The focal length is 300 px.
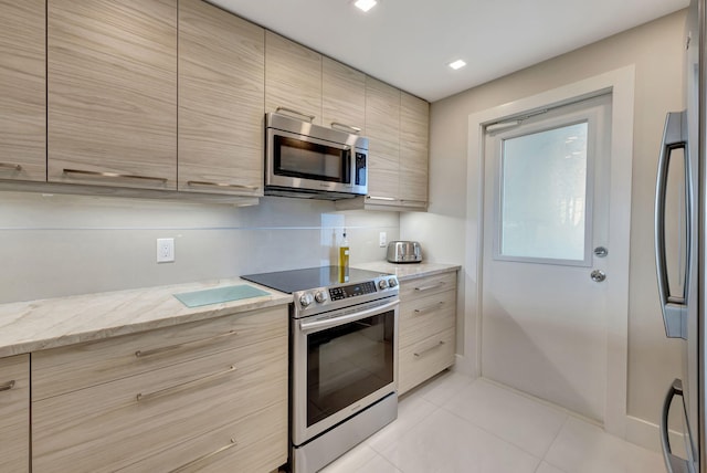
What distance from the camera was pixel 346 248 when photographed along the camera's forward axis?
2.21 m

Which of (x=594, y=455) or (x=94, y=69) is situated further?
(x=594, y=455)

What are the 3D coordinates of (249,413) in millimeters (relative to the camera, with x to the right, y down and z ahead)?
(-454, 771, 1297)

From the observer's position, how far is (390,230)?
2.78 meters

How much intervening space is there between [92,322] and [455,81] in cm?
253

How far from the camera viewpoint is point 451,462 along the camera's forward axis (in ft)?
5.05

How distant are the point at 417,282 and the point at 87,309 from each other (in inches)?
68.7

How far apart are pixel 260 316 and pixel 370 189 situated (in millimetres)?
1205

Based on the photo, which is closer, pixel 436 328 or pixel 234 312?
pixel 234 312

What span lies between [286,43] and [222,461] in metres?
2.09

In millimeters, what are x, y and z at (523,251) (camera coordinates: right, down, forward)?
(1237, 109, 2176)

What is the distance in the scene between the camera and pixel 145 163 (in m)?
1.29

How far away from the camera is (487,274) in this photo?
7.68ft

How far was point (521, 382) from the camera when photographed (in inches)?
85.6

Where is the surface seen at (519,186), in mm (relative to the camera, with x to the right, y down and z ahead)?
(1216, -368, 2182)

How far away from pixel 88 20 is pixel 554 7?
6.78 ft

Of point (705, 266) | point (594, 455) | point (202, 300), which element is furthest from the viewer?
point (594, 455)

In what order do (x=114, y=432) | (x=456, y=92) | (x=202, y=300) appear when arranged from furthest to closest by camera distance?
(x=456, y=92) > (x=202, y=300) > (x=114, y=432)

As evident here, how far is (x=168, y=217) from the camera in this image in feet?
5.28

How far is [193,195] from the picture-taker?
4.79 feet

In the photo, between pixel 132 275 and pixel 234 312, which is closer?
pixel 234 312

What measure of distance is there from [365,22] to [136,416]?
80.0 inches

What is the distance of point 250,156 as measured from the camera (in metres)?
1.58
